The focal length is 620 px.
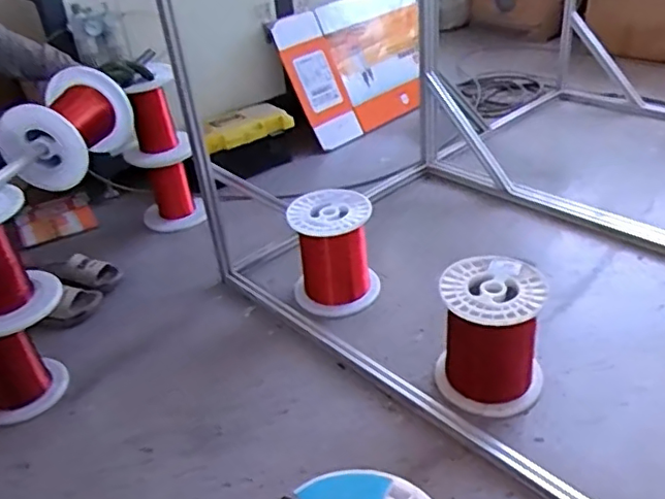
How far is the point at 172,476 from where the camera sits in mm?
1143

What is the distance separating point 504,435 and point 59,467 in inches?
33.10

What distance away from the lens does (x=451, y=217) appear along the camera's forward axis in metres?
1.770

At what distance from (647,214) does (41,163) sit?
1520 millimetres

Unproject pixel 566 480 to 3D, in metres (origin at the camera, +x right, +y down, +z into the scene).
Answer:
(0.400, 0.397, 1.061)

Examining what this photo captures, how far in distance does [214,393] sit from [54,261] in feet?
2.363

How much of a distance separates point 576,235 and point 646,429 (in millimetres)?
616

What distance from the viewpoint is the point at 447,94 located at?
6.329 ft

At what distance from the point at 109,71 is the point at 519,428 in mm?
1382

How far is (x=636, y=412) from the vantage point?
117.3cm

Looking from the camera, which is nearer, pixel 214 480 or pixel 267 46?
pixel 214 480

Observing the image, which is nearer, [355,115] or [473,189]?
[473,189]

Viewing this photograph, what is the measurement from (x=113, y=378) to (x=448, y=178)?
1.141m

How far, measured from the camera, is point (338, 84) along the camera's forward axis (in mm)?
2210

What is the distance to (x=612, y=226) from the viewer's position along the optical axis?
1.621m

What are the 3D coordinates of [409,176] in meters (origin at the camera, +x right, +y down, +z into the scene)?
(0.245, -0.232, 1.978)

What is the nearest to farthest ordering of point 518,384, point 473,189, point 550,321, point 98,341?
point 518,384
point 550,321
point 98,341
point 473,189

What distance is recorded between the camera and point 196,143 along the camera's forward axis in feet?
5.362

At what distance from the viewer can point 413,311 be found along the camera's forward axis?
144.2cm

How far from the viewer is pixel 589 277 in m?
1.499

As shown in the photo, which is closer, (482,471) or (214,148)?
(482,471)

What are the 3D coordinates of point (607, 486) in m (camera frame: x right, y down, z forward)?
(0.465, 0.400, 1.048)

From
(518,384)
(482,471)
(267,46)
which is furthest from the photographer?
(267,46)
